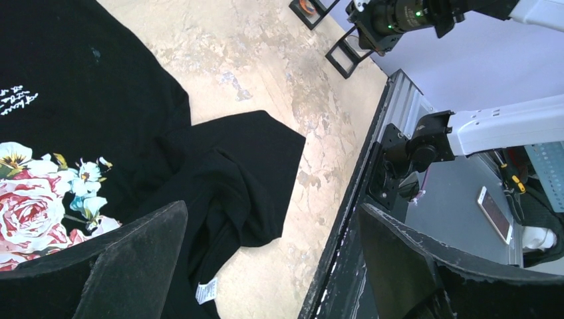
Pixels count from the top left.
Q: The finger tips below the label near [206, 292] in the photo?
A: no
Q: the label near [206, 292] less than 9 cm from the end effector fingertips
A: no
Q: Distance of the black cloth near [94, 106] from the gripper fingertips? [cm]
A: ~30.5 cm
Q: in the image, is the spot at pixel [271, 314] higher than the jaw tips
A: no
